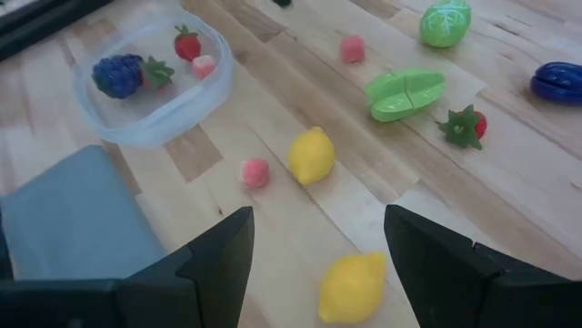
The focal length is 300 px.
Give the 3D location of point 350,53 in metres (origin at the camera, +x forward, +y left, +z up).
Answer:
(0.338, -0.066, 0.128)

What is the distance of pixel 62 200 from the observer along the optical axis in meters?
0.297

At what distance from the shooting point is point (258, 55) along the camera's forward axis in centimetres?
38.0

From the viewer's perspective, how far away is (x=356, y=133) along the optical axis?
303 mm

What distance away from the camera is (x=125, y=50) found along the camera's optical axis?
0.387 meters

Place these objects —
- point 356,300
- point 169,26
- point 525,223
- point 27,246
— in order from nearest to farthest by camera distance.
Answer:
point 356,300 → point 525,223 → point 27,246 → point 169,26

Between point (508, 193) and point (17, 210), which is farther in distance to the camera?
point (17, 210)

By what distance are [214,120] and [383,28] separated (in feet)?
0.780

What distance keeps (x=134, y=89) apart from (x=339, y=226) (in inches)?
11.56

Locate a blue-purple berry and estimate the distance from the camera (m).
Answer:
(119, 75), 0.341 m

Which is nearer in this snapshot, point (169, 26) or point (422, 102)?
point (422, 102)

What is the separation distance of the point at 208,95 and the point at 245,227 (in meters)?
0.263

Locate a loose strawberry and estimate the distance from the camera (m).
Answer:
(464,125), 0.258 m

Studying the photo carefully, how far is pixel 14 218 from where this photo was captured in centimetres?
29.2

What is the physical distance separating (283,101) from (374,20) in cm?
16.7

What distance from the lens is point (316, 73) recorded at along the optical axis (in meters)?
0.351

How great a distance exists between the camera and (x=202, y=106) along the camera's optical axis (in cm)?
32.7

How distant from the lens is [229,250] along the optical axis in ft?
0.251

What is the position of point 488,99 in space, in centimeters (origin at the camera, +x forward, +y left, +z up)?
(29.8, -19.9, 6.7)
